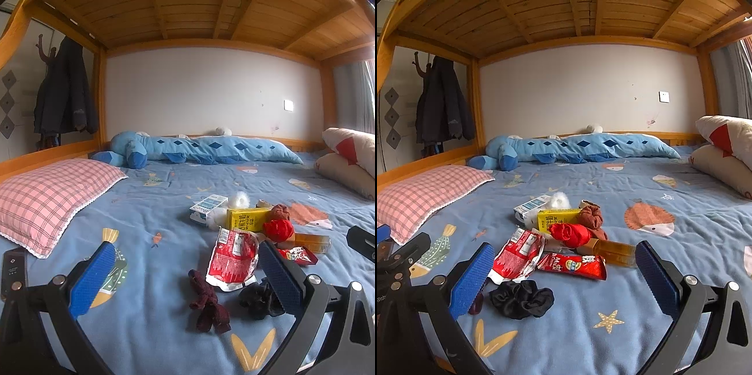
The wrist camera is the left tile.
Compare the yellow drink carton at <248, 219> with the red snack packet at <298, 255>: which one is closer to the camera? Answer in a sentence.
Between the red snack packet at <298, 255> and the yellow drink carton at <248, 219>, the nearer to the camera turns out to be the red snack packet.

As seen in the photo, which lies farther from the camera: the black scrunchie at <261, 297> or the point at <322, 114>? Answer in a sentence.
Of the black scrunchie at <261, 297> and the point at <322, 114>, the more remote from the camera is the point at <322, 114>.

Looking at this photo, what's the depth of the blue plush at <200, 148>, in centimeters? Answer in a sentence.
From where the picture was taken, the blue plush at <200, 148> is about 115.8 centimeters away.

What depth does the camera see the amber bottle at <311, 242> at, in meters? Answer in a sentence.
The camera sees the amber bottle at <311, 242> at a depth of 0.276 meters.

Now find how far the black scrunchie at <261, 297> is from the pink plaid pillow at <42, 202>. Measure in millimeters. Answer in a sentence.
The pink plaid pillow at <42, 202> and the black scrunchie at <261, 297> are 488 millimeters apart.

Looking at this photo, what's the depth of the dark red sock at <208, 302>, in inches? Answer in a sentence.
The dark red sock at <208, 302> lies at roughly 7.4 inches from the camera.

